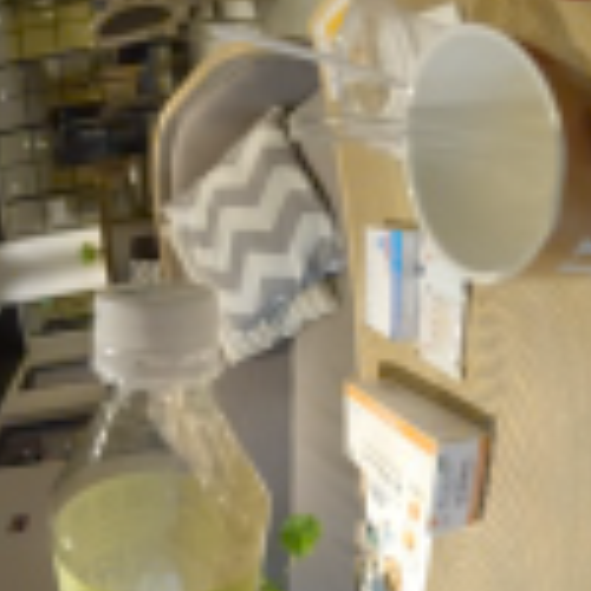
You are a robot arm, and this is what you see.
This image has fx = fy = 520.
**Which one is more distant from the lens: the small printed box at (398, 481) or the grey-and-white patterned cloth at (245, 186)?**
The grey-and-white patterned cloth is farther.

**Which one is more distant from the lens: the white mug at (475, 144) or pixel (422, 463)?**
Pixel (422, 463) is farther.

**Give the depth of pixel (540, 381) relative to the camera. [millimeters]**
The depth is 300 millimeters.

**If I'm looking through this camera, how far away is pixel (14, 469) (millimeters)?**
Maybe 3156 millimeters.

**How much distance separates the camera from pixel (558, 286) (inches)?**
It's roughly 11.1 inches from the lens.

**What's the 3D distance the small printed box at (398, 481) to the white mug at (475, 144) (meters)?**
roughly 0.274 meters

